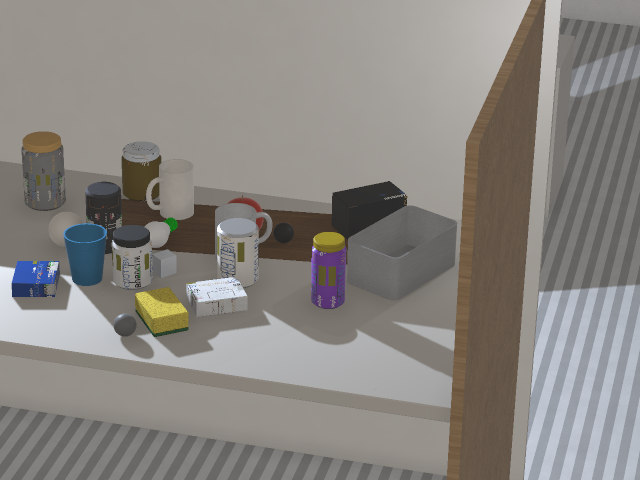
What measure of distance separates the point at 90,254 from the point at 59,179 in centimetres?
33.4

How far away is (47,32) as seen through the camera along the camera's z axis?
3987 mm

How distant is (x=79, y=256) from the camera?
3.336m

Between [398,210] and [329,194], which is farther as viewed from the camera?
[329,194]

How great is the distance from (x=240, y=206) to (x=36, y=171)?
0.423m

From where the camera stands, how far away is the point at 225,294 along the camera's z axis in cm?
329.1

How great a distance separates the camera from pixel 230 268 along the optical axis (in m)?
3.351

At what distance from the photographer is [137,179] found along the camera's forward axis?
3.651 metres

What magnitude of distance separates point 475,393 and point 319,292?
0.346 m

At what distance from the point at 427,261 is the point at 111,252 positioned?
0.592 meters

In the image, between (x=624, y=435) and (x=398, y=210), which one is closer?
(x=398, y=210)

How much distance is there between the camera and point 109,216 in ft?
11.292

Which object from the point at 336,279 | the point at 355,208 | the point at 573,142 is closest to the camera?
the point at 336,279

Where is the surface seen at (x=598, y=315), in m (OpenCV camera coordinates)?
(0.733, 0.199, 4.907)

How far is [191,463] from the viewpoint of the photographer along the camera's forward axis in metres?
4.262

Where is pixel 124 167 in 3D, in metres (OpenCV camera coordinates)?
(-0.383, -0.142, 3.656)

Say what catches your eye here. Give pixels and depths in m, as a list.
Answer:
- can (238, 250): 3.332 m
- ball (125, 325): 3.189 m

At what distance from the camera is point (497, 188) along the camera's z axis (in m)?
3.073
